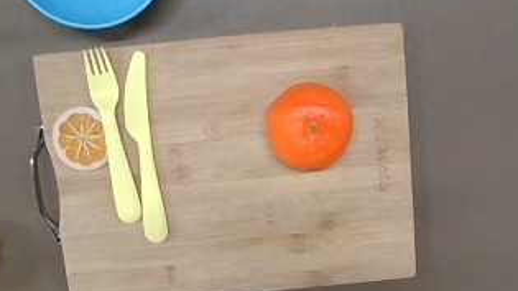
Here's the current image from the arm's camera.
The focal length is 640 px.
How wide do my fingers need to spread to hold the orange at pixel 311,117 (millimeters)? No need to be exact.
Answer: 71 millimeters
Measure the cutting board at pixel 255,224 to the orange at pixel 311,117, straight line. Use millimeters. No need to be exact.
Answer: 126 millimeters
